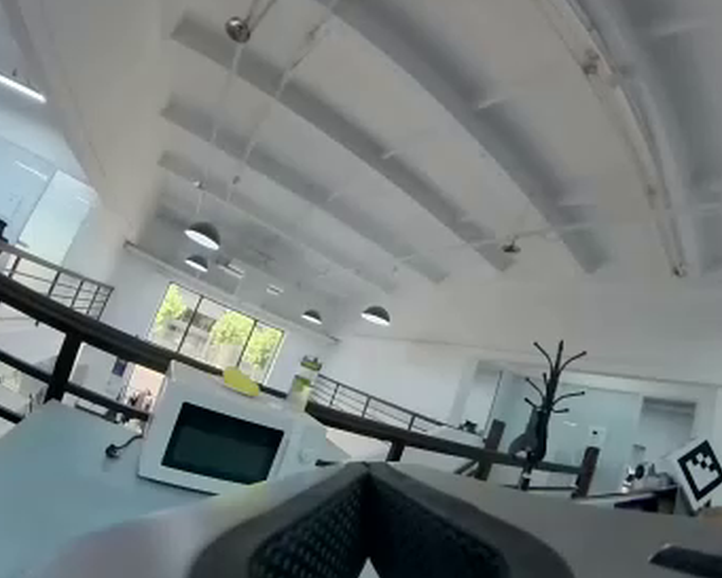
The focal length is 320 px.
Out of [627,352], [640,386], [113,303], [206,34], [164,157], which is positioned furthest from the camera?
[113,303]

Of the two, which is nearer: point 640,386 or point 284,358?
point 640,386

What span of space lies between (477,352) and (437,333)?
0.961 m

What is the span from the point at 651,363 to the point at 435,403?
10.958ft

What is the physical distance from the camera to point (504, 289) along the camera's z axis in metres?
5.117

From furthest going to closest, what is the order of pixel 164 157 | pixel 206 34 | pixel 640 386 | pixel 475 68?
pixel 164 157
pixel 640 386
pixel 206 34
pixel 475 68

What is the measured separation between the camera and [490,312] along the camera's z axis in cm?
514.2

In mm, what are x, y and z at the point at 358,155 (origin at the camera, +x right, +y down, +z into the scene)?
(-26, -1607, 3711)

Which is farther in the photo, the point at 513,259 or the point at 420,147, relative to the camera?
the point at 513,259

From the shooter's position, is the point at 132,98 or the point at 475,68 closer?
the point at 475,68

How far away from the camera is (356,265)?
6683 millimetres

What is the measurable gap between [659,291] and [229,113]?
6.046 meters

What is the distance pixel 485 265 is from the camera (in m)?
5.229

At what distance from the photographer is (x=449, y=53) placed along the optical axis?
2.241 metres

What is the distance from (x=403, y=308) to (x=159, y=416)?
20.767 ft

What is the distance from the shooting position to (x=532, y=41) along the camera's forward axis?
1.847 metres

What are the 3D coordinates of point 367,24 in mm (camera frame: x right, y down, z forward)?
(45, -2042, 2089)

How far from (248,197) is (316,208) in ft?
5.148

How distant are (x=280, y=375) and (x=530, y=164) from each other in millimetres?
5975

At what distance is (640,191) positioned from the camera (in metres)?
2.496

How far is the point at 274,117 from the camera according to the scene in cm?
377.9

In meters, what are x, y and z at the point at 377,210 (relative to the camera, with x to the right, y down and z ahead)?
(0.270, -1.263, 5.073)

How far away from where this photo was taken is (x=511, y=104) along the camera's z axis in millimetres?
2450
